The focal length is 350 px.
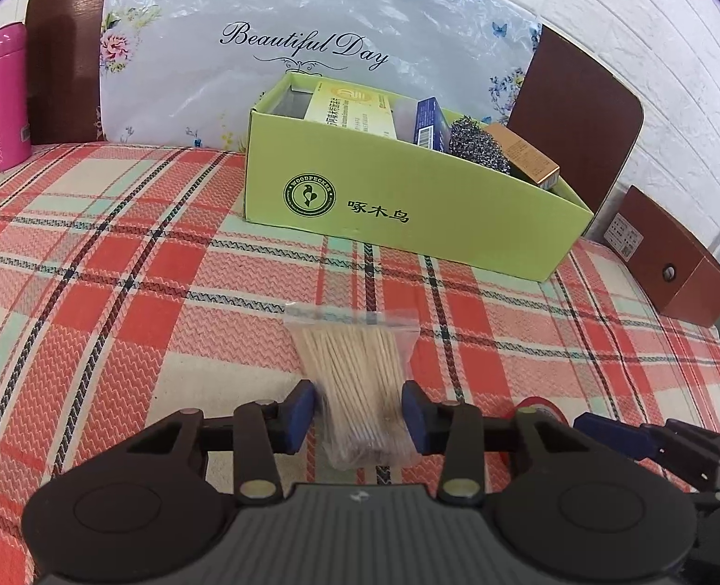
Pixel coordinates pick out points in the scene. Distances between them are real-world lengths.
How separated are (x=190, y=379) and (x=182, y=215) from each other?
0.140m

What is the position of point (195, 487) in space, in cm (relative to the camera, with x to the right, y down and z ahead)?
(-3.3, 3.9, 5.6)

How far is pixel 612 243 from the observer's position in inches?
17.34

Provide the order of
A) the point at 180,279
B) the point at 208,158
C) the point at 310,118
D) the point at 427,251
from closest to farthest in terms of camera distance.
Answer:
1. the point at 180,279
2. the point at 310,118
3. the point at 427,251
4. the point at 208,158

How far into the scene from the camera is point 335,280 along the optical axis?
227 mm

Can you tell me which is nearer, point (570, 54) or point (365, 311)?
point (365, 311)

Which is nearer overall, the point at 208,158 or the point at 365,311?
the point at 365,311

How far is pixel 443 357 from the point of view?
0.205 meters

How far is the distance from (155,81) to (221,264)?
0.876 ft

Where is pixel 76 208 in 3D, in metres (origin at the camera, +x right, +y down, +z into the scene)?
(-0.238, -0.074, 0.211)

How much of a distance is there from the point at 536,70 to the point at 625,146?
189 mm

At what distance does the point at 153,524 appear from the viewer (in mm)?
43

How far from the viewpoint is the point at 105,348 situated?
0.147 meters

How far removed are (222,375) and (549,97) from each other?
433 millimetres

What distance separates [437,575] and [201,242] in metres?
0.232

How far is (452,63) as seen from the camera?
11.71 inches

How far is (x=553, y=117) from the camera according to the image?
0.334 m

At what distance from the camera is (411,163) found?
21.6cm

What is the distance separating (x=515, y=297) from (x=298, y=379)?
199 mm

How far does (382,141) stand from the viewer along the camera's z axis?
205 millimetres

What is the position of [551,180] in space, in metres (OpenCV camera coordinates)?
(0.165, -0.098, 0.254)

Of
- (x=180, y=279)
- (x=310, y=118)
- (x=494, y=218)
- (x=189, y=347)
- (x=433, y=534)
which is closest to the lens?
(x=433, y=534)

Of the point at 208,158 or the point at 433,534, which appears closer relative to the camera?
the point at 433,534
